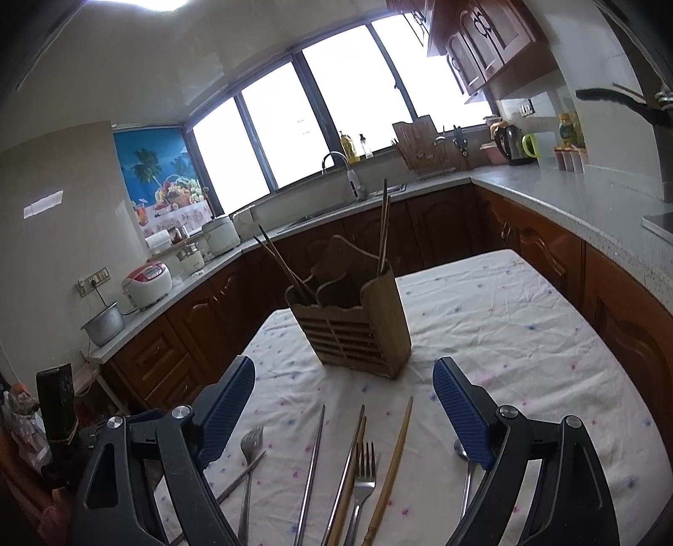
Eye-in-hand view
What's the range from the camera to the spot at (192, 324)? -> 1078 mm
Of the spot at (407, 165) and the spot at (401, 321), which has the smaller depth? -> the spot at (401, 321)
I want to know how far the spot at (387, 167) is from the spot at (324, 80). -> 825 mm
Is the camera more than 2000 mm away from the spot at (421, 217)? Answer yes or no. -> no
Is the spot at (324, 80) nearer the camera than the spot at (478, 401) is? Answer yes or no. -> no
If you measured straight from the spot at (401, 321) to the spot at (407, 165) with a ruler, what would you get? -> 1316 mm
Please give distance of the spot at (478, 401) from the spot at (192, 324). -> 1261 mm
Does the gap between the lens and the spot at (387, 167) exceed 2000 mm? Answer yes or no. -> no
